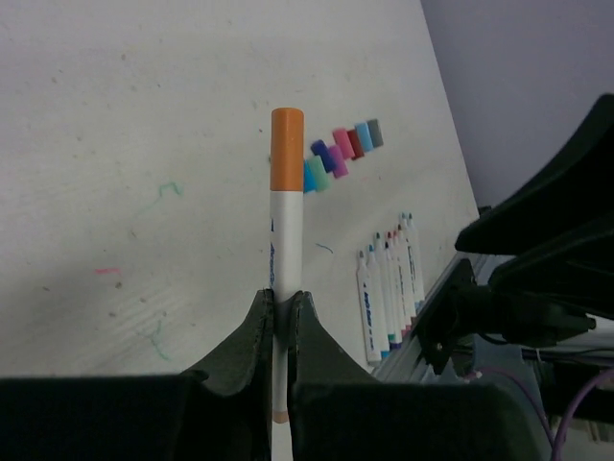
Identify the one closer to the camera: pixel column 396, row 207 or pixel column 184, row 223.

pixel column 184, row 223

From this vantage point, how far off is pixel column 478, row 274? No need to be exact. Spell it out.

sixty-two centimetres

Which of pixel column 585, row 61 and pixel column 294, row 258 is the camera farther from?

pixel column 585, row 61

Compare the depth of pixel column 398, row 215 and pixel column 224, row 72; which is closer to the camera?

pixel column 224, row 72

